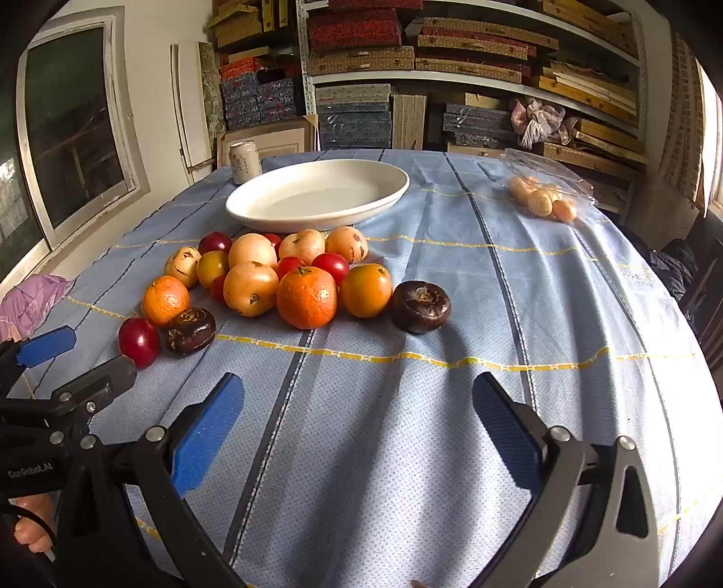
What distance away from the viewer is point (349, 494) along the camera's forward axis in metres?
0.11

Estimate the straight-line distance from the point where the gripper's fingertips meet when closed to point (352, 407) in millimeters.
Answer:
37

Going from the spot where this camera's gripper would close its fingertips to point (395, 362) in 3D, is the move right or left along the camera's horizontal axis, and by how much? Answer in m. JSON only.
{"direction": "right", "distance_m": 0.023}

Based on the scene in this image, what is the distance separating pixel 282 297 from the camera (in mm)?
188

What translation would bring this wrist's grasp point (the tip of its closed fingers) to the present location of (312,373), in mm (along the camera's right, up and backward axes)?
(-30, -13, -43)

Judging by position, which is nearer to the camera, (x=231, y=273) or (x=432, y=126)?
(x=231, y=273)

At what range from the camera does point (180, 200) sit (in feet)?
1.69

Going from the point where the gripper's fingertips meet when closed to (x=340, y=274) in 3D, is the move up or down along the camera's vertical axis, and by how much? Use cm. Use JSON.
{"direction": "up", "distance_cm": 5.5}

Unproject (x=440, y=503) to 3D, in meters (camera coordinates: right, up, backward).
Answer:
(0.041, -0.101, -0.104)

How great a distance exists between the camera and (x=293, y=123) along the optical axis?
1241mm

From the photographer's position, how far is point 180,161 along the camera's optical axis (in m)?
1.19

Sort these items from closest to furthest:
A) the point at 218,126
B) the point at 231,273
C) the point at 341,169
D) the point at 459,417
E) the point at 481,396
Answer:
the point at 481,396 → the point at 459,417 → the point at 231,273 → the point at 341,169 → the point at 218,126

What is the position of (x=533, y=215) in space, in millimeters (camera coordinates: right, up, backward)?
(264, 123, -341)

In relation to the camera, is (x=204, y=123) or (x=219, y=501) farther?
(x=204, y=123)

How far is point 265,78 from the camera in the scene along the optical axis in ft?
4.04

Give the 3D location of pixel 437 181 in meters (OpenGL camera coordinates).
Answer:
(0.143, 0.208, -0.452)

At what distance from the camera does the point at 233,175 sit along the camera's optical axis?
0.51 meters

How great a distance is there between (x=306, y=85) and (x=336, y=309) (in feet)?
4.89

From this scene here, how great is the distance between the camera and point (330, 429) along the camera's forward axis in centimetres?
14.3

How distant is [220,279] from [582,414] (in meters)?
0.30

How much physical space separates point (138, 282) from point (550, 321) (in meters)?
0.45

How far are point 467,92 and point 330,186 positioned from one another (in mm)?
1260

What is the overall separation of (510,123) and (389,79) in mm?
667

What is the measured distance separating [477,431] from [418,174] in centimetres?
46.8

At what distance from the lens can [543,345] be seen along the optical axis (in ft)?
0.57

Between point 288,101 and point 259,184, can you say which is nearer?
point 259,184

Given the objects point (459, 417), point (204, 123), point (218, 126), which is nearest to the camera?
point (459, 417)
